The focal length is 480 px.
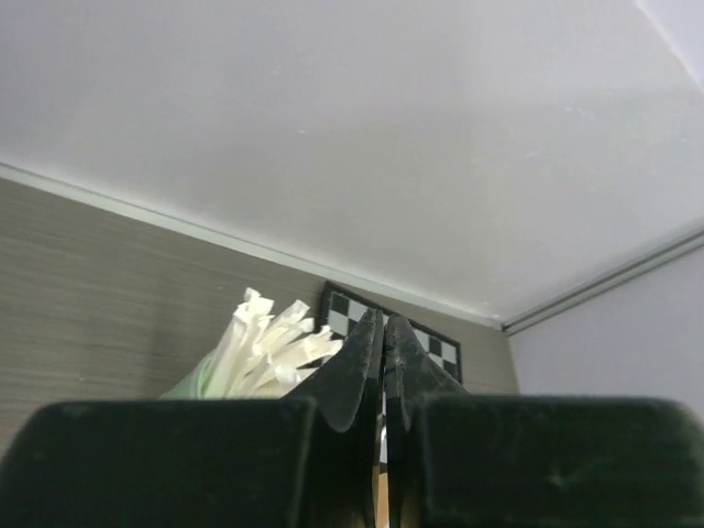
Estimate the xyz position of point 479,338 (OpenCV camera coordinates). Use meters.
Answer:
(0.278, 0.161, 1.014)

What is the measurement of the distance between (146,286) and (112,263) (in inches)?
1.94

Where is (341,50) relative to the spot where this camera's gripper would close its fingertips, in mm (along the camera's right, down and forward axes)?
(-20, -248, 362)

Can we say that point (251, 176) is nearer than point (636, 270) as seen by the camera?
Yes

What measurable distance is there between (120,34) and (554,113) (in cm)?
50.3

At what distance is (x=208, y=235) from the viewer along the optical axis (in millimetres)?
734

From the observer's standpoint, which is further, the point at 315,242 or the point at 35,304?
the point at 315,242

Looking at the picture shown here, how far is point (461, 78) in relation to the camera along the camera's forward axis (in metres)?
0.546

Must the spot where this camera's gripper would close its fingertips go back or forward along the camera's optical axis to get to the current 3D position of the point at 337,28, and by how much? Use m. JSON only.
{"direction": "forward", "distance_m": 0.343}

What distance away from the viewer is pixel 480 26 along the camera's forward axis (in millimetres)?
495

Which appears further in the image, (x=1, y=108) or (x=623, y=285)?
(x=623, y=285)

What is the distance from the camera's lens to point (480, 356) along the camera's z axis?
98.7 cm

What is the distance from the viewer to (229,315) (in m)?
0.690

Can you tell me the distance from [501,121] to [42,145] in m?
0.568

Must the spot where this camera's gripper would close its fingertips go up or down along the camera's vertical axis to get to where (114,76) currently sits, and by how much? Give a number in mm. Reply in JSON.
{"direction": "up", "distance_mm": 219}

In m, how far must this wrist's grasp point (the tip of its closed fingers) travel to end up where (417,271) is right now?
0.754

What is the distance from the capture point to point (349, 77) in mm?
540

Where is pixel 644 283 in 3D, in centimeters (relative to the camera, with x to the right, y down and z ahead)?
(57.8, 3.8, 89.1)

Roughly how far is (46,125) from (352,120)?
0.355 m

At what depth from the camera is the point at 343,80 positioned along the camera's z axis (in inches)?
21.33

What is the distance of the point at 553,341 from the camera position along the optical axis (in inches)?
39.98

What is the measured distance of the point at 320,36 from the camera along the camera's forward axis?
49.8 centimetres

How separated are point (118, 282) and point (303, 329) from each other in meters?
0.279

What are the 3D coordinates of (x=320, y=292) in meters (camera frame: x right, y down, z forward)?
(-0.051, 0.047, 0.810)

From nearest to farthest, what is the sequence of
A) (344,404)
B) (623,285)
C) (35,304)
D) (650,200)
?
1. (344,404)
2. (35,304)
3. (650,200)
4. (623,285)

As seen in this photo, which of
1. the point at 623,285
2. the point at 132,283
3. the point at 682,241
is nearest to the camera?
the point at 132,283

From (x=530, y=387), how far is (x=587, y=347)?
6.28 inches
